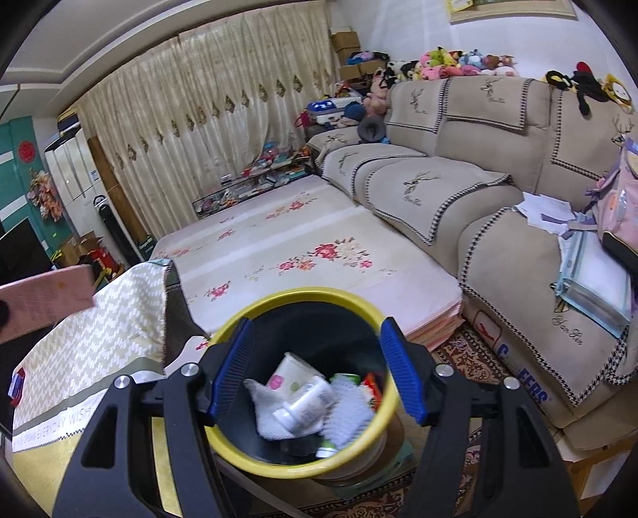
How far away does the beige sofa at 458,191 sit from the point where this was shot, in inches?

I'd say 31.0 in.

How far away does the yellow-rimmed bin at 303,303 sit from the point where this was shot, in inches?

I'd say 12.5 in.

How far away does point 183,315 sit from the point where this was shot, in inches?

I'd say 19.5 in.

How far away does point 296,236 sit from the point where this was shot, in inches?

I'd say 56.4 in.

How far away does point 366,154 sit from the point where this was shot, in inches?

I'd say 57.0 in.

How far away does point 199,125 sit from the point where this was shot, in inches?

I'd say 84.3 in.

